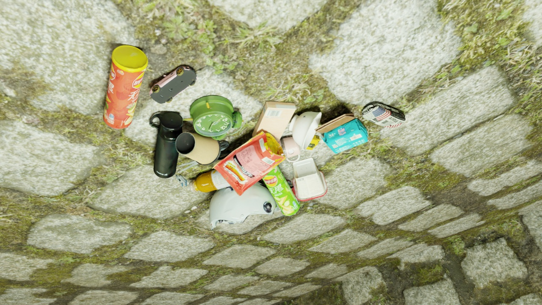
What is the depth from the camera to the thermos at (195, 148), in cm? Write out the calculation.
Edge pixels: (175, 141), (219, 156)
Real size parallel to the image plane ≈ 12.8 cm
Size in the image = √((219 − 175)² + (156 − 141)²) = 46 px
Focal length ≈ 390 px
Depth = focal length × real size ÷ size in the image = 390 × 12.8 ÷ 46 = 108.5 cm
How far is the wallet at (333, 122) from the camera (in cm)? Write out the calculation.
Edge pixels: (316, 132), (353, 114)
Real size parallel to the image plane ≈ 12.0 cm
Size in the image = √((353 − 316)² + (132 − 114)²) = 41 px
Depth = focal length × real size ÷ size in the image = 390 × 12.0 ÷ 41 = 114.1 cm
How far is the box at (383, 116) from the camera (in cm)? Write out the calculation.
Edge pixels: (363, 107), (403, 122)
Real size parallel to the image plane ≈ 12.9 cm
Size in the image = √((403 − 363)² + (122 − 107)²) = 43 px
Depth = focal length × real size ÷ size in the image = 390 × 12.9 ÷ 43 = 117.0 cm
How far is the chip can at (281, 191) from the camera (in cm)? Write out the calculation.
Edge pixels: (269, 171), (294, 214)
Real size parallel to the image plane ≈ 16.9 cm
Size in the image = √((294 − 269)² + (214 − 171)²) = 50 px
Depth = focal length × real size ÷ size in the image = 390 × 16.9 ÷ 50 = 131.8 cm
